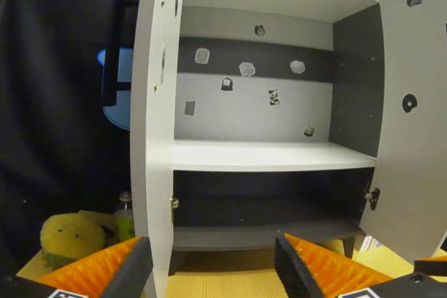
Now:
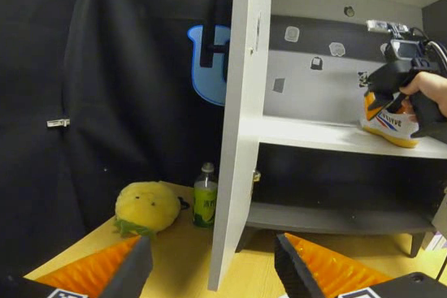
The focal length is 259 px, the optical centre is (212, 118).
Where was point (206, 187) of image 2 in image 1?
[126, 215]
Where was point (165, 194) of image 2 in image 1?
[87, 224]
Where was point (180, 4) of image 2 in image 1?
[87, 26]
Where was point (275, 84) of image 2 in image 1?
[186, 107]
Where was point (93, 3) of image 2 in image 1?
[5, 24]
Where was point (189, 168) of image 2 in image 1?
[106, 197]
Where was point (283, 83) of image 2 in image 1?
[194, 105]
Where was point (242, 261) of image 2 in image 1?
[178, 283]
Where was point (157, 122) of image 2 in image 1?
[68, 150]
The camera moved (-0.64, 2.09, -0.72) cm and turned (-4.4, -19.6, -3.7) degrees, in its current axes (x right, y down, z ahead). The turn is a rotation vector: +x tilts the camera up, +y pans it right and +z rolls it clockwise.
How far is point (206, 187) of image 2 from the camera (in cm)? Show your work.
Match in image 1: (126, 215)
Lens distortion: too large to triangulate
Depth by eye: about 60.4 cm
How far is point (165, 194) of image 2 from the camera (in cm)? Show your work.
Match in image 1: (87, 224)
Lens distortion: too large to triangulate
Depth by eye: about 62.9 cm
